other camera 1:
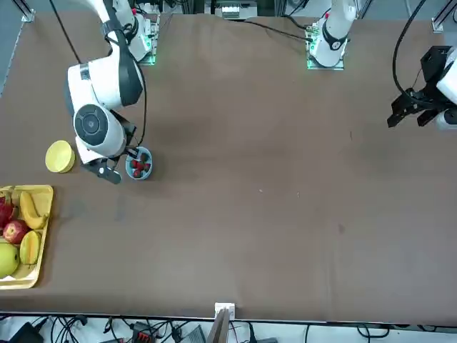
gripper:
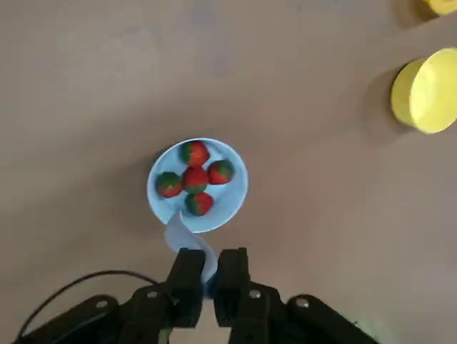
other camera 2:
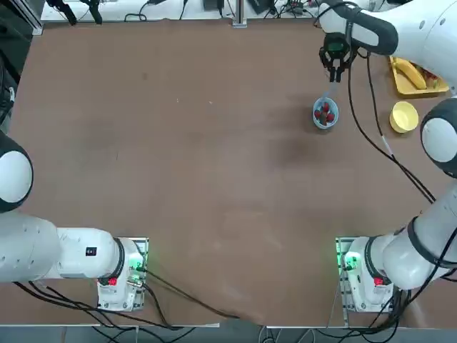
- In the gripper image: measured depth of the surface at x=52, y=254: 34.2 centimeters
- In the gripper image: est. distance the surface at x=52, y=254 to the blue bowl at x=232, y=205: 23.5 centimeters
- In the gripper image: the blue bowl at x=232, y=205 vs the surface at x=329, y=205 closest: the blue bowl at x=232, y=205
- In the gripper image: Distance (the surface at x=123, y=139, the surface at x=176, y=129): 6.3 centimeters
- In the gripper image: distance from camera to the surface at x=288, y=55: 36.4 centimeters
